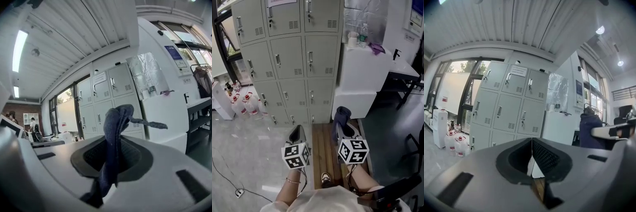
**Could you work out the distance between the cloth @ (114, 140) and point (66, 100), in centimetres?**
292 centimetres

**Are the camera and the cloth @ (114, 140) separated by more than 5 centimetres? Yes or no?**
Yes

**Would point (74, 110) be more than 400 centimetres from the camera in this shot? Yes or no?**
No

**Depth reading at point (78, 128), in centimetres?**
198 centimetres

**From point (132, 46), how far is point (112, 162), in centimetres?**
196 centimetres

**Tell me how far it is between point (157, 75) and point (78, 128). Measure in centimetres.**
240 centimetres

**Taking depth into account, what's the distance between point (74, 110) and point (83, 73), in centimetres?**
128 centimetres

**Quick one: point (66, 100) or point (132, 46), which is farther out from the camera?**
Point (66, 100)

